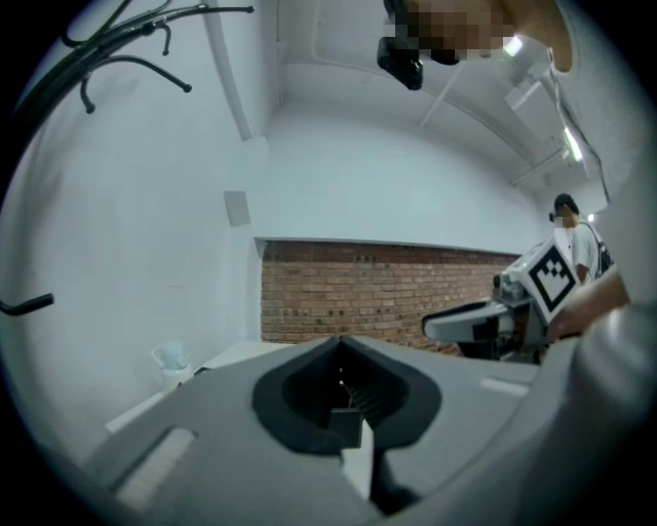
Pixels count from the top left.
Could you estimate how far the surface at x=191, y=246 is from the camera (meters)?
Around 0.518 m.
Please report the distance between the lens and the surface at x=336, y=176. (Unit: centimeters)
It's roughly 104.1 cm from the lens.
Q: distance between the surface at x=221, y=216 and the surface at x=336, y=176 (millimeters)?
roughly 803 mm
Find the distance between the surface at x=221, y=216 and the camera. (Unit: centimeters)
About 73.6 cm from the camera.
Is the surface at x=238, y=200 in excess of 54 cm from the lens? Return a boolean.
True
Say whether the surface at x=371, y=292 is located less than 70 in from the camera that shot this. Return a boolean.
True
